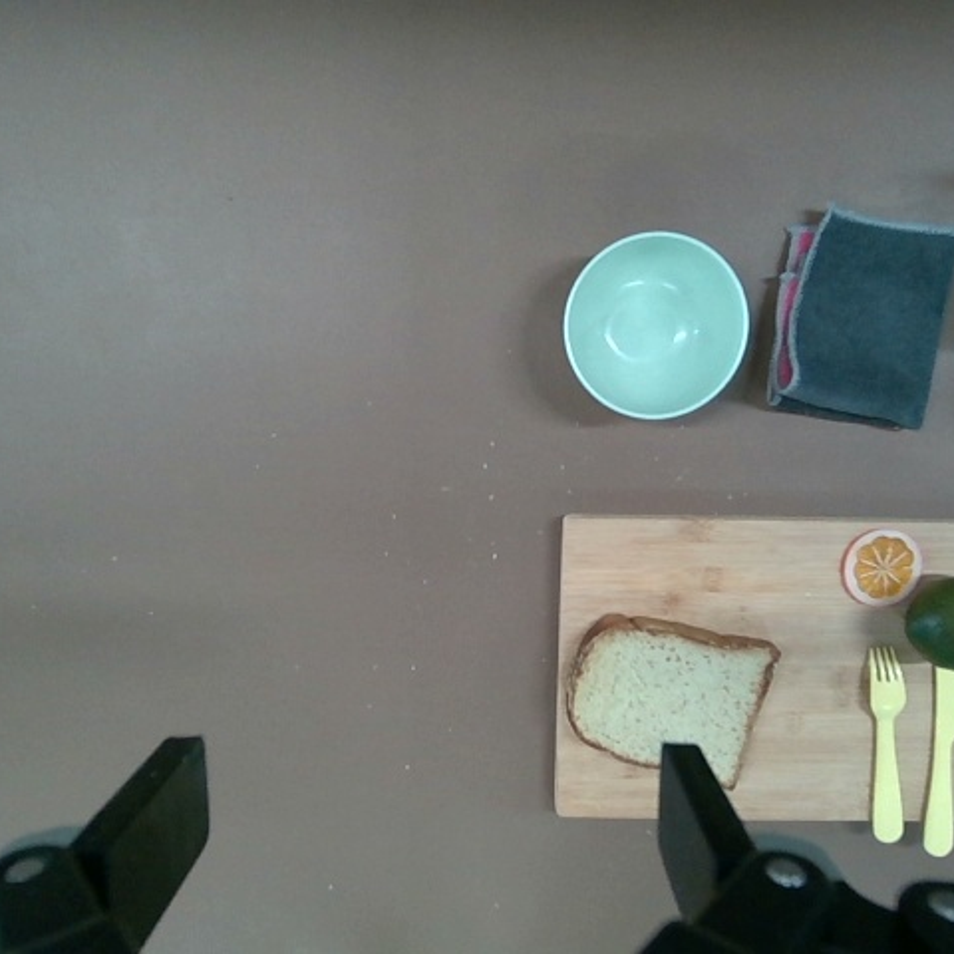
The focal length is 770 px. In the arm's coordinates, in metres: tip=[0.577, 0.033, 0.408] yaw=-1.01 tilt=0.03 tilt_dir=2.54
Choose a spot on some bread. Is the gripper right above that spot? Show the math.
Bread: at (652, 684)
Where the gripper would land: (487, 490)
Error right in the image ≈ 0.118 m
Error up in the image ≈ -0.140 m
Image right, in the arm's axes = (cos(yaw), sin(yaw)) = (cos(-1.01), sin(-1.01)) = (0.532, -0.847)
Image up, in the arm's axes = (-sin(yaw), cos(yaw)) = (0.847, 0.532)
Move = error right × image right + error up × image up = 0.118 × (0.532, -0.847) + (-0.140) × (0.847, 0.532) = (-0.056, -0.174) m
Goal = tip + move = (0.577, 0.033) + (-0.056, -0.174) = (0.521, -0.141) m
Distance to move = √((-0.056)² + (-0.174)²) = 0.183 m
Lined up (within 0.02 m)? 0.183 ≥ 0.02, so no
